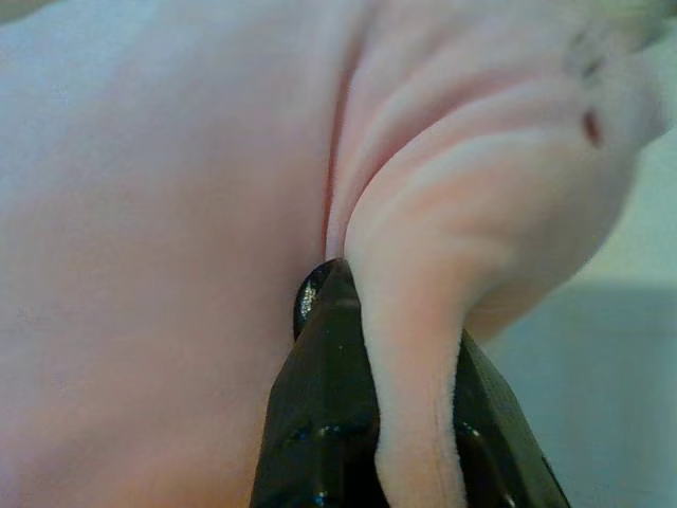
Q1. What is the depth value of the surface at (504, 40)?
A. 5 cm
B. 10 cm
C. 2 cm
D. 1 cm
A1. B.

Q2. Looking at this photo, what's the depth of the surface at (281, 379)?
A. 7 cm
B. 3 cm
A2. A.

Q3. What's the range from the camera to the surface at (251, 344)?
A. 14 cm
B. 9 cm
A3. B.

